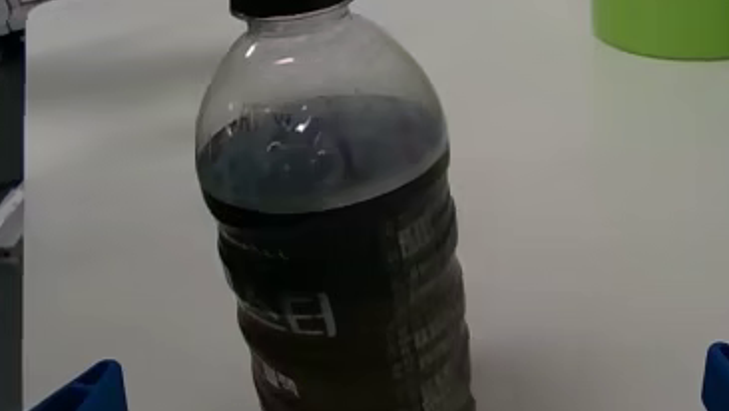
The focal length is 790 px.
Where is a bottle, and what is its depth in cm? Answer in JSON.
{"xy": [323, 172], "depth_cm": 18.6}
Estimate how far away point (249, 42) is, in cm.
19.7
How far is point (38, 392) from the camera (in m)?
0.311
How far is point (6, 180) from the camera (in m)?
2.291
